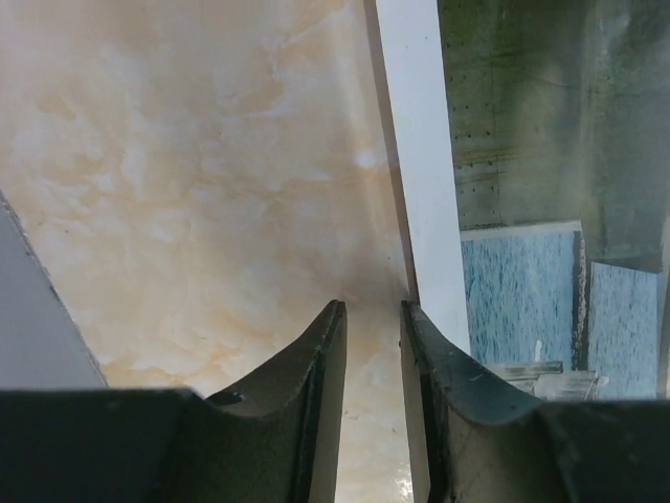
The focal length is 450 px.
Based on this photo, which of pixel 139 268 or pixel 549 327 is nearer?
pixel 549 327

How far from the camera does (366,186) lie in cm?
13.2

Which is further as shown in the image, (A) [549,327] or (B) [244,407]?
(A) [549,327]

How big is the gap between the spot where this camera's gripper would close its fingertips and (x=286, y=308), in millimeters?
32

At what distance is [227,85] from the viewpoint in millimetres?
129

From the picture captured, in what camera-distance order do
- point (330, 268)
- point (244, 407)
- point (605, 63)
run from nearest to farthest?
point (244, 407), point (605, 63), point (330, 268)

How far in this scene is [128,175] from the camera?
0.495ft

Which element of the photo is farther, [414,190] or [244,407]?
[414,190]

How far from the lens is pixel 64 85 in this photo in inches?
5.58

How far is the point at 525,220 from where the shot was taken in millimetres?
122

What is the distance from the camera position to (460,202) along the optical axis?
0.125 m

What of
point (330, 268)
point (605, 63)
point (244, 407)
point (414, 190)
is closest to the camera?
point (244, 407)

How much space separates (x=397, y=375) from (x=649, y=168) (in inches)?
4.05

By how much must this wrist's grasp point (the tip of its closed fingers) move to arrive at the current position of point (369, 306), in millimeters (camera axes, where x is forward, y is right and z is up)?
(3, -1, 1)

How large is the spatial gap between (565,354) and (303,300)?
0.088m

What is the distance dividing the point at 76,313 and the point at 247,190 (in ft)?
0.315

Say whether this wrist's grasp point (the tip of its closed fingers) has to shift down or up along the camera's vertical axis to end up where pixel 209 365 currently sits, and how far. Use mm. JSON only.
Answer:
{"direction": "down", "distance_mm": 25}

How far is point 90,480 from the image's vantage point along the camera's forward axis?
1.22 inches

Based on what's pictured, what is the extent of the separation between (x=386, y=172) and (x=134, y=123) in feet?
0.256

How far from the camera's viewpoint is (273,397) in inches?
2.87

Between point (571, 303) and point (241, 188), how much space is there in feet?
0.349

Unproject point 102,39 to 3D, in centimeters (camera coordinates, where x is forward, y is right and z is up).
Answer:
(13.2, -6.5, 6.0)

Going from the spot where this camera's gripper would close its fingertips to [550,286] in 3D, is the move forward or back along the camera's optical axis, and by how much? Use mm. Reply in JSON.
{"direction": "back", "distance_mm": 19}

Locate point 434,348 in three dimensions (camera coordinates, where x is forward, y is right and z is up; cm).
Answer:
(9.7, 2.2, -2.1)

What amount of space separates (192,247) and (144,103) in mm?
47

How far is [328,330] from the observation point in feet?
0.364

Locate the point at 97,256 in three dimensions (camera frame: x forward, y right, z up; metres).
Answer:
(0.169, -0.085, -0.002)
